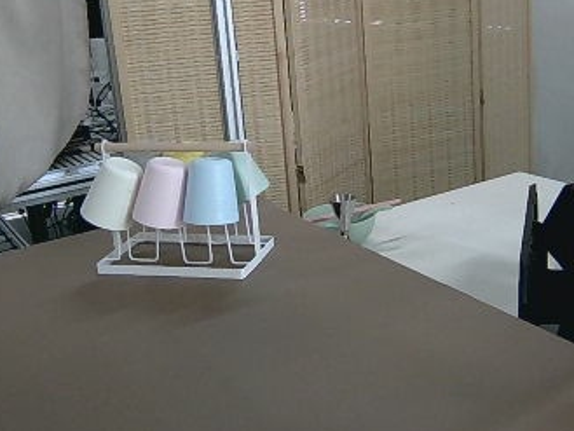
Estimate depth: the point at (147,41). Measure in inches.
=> 72.6in
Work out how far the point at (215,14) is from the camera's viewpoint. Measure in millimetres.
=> 1365mm
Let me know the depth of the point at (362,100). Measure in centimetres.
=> 226.7cm
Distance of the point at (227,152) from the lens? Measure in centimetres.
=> 112.6cm
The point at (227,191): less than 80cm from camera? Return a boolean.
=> false
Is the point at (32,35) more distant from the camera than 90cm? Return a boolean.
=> true
